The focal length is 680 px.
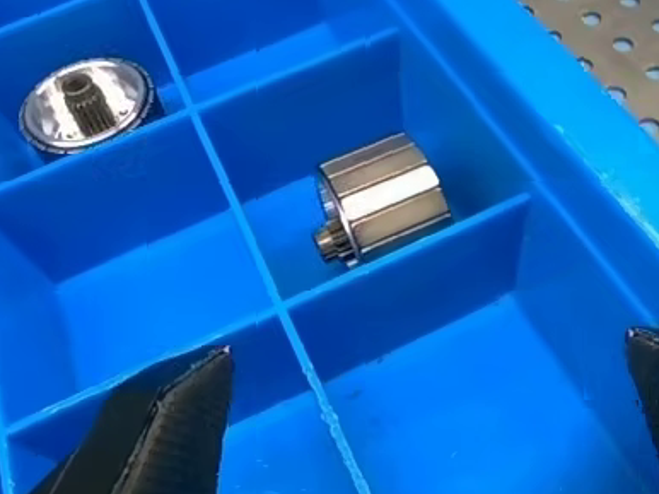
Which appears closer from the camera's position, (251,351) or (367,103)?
(251,351)

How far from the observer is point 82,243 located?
0.583ft

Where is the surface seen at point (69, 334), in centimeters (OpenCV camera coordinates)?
(-6.7, 2.3, 17.6)

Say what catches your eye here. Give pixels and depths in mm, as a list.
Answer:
- metal rollers [381,195]: 150 mm

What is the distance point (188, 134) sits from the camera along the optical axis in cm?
16.4

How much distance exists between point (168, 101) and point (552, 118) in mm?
130

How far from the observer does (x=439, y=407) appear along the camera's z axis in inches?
5.88

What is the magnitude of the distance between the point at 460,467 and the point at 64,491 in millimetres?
94

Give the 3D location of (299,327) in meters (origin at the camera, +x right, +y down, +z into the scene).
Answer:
(-0.006, 0.016, 0.134)

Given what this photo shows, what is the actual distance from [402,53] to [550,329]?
3.01 inches

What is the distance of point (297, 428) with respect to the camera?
0.501 ft

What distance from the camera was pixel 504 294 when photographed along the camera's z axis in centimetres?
15.9

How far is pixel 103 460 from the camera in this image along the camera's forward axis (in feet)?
0.233

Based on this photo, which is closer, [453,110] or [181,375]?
[181,375]

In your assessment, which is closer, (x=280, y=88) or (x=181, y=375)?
(x=181, y=375)

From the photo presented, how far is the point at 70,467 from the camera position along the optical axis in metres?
0.071

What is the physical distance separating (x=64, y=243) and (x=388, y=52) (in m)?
0.095

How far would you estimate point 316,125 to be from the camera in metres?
0.177
